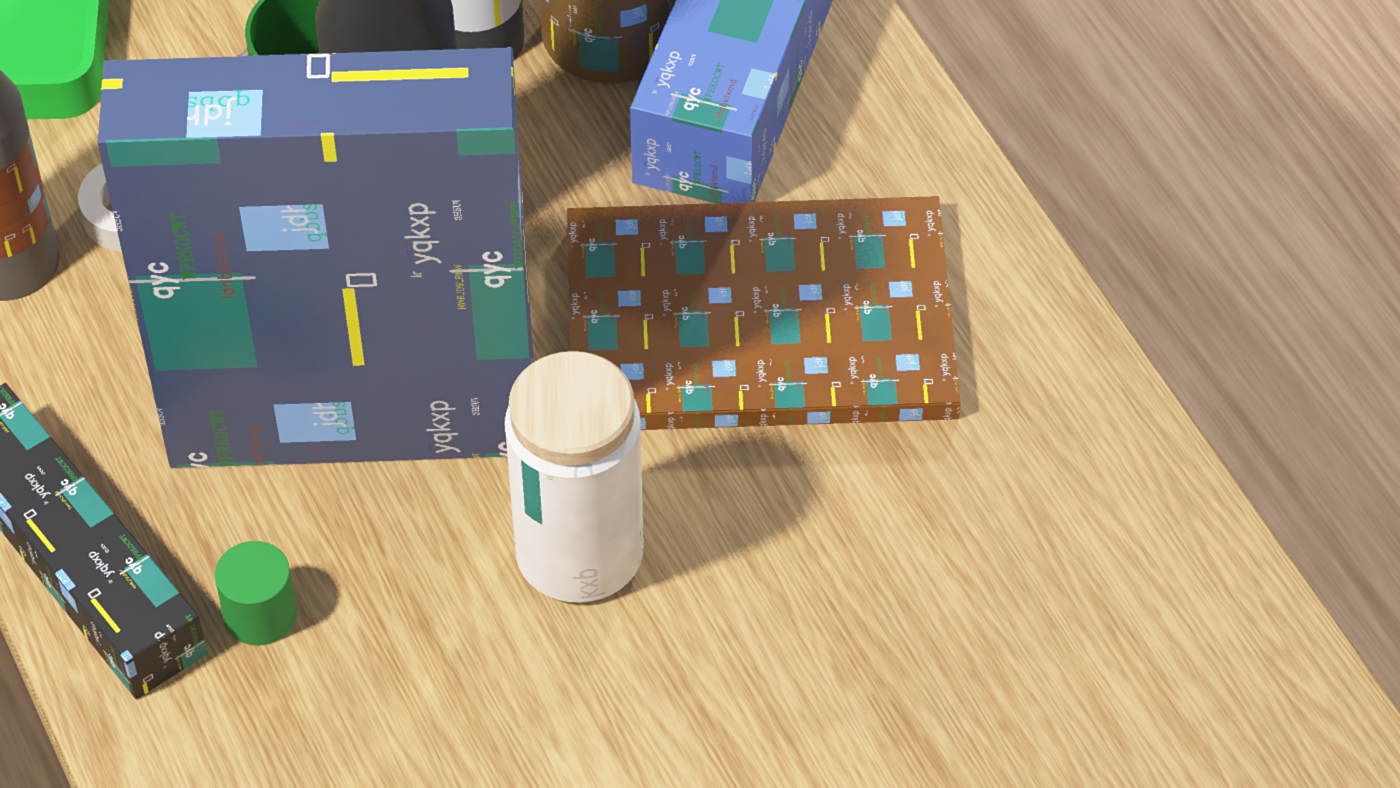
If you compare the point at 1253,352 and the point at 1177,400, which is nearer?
the point at 1177,400

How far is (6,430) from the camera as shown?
75.45 inches

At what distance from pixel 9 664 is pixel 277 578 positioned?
0.826 m

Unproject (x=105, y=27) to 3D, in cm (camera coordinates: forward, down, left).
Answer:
(213.9, -22.7, 36.8)

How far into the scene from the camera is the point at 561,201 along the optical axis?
206.4cm

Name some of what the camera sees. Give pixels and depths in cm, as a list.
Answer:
- cylinder (256, 592): 185.2 cm
- box (323, 251): 179.6 cm

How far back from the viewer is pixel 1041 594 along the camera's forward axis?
1.902 meters

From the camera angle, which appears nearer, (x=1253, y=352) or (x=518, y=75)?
(x=518, y=75)

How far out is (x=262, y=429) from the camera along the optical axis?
192.4 centimetres

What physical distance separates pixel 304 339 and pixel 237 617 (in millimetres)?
154

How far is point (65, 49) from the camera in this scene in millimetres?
2130

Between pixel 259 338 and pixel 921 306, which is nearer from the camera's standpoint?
pixel 259 338

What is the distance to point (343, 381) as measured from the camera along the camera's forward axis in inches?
74.40

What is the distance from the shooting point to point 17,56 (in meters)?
2.127

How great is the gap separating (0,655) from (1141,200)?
1003 mm

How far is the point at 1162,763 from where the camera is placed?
1.841 metres

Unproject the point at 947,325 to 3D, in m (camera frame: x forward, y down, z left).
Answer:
(1.990, -0.039, -0.143)

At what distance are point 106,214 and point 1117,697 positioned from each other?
0.657 meters
